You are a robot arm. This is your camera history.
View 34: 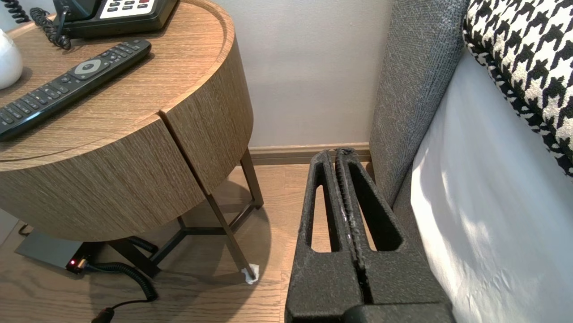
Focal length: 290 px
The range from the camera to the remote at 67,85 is 33.1 centimeters.
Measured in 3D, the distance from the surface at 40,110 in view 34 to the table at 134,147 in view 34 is 11.5 centimeters.
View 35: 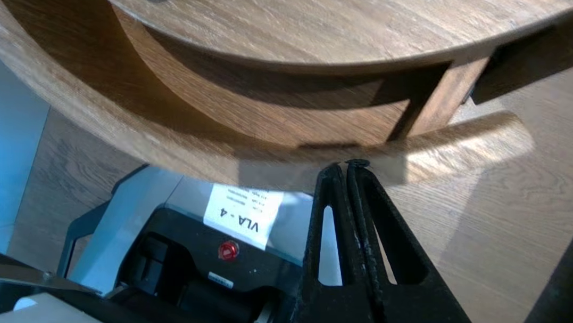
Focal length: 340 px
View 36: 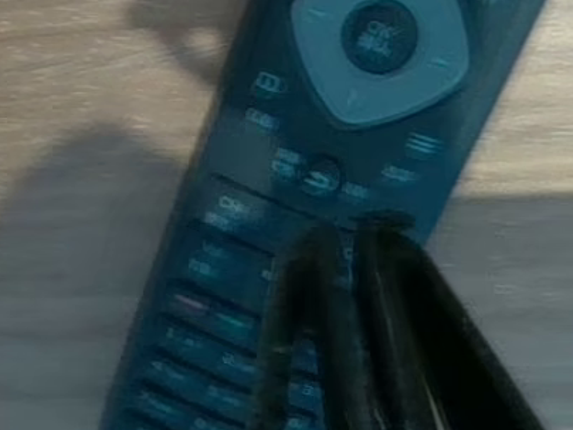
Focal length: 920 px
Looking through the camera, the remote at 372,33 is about 17.1 centimeters away.
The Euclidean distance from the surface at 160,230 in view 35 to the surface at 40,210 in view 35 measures 57.1 centimeters.
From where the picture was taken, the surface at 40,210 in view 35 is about 88.4 centimeters away.
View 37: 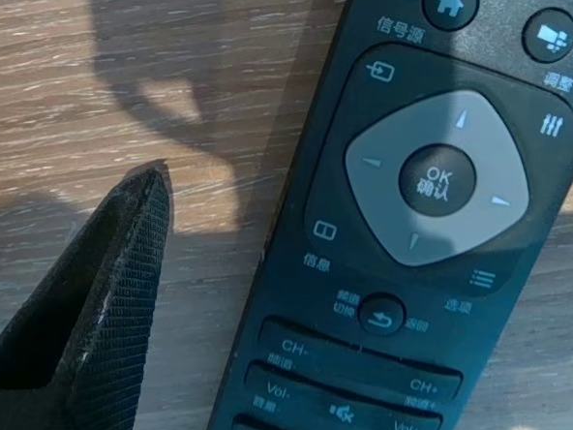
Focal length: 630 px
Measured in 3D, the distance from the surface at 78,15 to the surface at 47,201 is 4.4 centimeters.
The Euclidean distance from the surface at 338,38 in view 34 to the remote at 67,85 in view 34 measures 53.3 centimeters.
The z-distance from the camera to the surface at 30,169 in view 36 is 21.4 centimeters.
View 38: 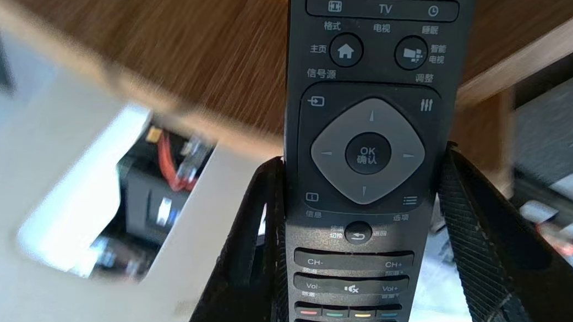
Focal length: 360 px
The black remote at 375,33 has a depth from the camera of 9.2 centimeters.
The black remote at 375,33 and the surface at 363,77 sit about 1.2 centimeters from each other.
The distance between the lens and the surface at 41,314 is 15.9 centimeters.
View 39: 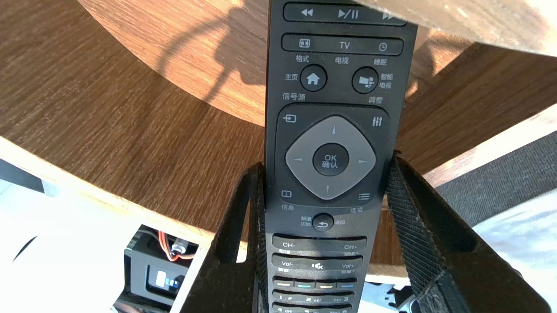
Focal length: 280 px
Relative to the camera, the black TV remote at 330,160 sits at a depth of 9.9 centimeters.
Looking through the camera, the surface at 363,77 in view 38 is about 9.6 centimeters away.
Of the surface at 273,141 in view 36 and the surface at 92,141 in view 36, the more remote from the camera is the surface at 92,141 in view 36.
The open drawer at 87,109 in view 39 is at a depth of 17.8 centimeters.
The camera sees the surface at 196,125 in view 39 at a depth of 22.2 centimeters.
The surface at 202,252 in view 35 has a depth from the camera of 51.1 centimeters.
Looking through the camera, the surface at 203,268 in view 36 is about 19.1 centimeters away.
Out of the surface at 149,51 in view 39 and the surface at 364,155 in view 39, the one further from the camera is the surface at 149,51 in view 39.
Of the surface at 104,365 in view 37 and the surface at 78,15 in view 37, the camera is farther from the surface at 78,15 in view 37.
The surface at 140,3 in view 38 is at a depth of 17.8 centimeters.
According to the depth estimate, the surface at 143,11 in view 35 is 15.3 centimeters from the camera.
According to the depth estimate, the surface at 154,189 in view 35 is 53.0 centimeters from the camera.
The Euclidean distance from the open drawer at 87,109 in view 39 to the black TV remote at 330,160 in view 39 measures 16.7 centimeters.
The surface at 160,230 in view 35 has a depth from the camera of 53.1 centimeters.
